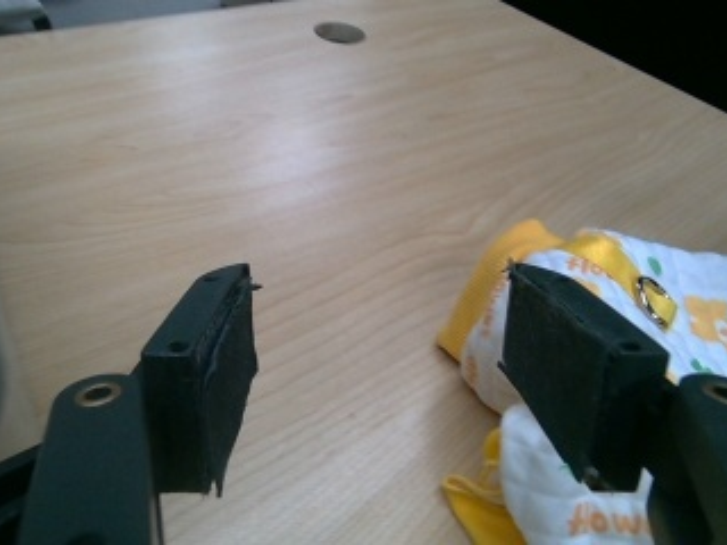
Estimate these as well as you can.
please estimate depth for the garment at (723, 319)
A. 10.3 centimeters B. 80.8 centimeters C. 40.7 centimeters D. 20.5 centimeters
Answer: D.
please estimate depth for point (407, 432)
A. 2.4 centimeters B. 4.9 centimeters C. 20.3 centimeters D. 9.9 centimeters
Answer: C.
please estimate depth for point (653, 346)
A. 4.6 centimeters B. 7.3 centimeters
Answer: B.
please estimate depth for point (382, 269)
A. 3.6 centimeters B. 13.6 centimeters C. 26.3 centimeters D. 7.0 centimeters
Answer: C.
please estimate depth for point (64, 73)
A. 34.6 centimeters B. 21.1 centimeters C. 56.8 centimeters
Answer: A.
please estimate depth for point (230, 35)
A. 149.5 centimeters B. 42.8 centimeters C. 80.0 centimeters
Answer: B.
